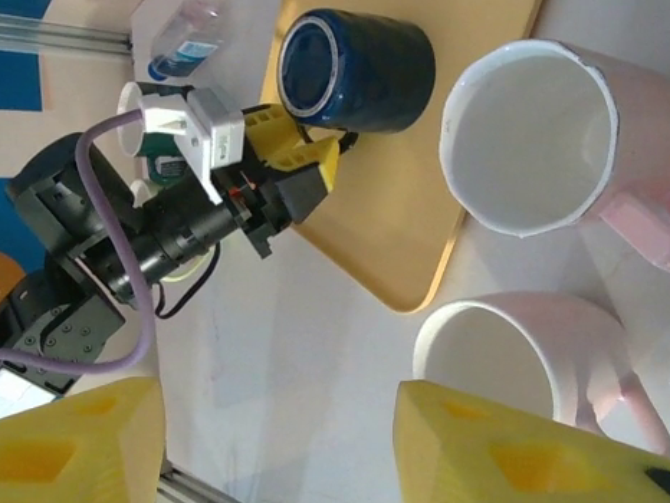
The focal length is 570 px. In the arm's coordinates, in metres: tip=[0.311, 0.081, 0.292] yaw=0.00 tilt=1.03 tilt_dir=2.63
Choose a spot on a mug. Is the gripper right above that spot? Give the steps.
Mug: pixel (368, 72)
Going straight down, the gripper lands: right of the picture
Gap right in the picture ≈ -0.204 m
Gap up in the picture ≈ 0.112 m
Picture right, in the arm's axes = (cos(yaw), sin(yaw)) = (cos(0.00), sin(0.00)) = (1.000, 0.000)
Picture up, in the arm's axes = (-sin(yaw), cos(yaw)) = (0.000, 1.000)
Move = gap right × picture right + gap up × picture up = -0.204 × (1.000, 0.000) + 0.112 × (0.000, 1.000) = (-0.204, 0.112) m
Target = tip + move = (0.311, 0.081) + (-0.204, 0.112) = (0.107, 0.193) m
Distance to move = √((-0.204)² + 0.112²) = 0.233 m
Lined up (within 0.02 m)? 0.233 ≥ 0.02, so no
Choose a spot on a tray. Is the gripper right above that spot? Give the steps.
Tray: pixel (462, 43)
Going straight down, the gripper lands: right of the picture
Gap right in the picture ≈ -0.177 m
Gap up in the picture ≈ 0.135 m
Picture right, in the arm's axes = (cos(yaw), sin(yaw)) = (cos(0.00), sin(0.00)) = (1.000, 0.000)
Picture up, in the arm's axes = (-sin(yaw), cos(yaw)) = (0.000, 1.000)
Move = gap right × picture right + gap up × picture up = -0.177 × (1.000, 0.000) + 0.135 × (0.000, 1.000) = (-0.177, 0.135) m
Target = tip + move = (0.311, 0.081) + (-0.177, 0.135) = (0.134, 0.216) m
Distance to move = √((-0.177)² + 0.135²) = 0.223 m
Lined up (within 0.02 m)? 0.223 ≥ 0.02, so no
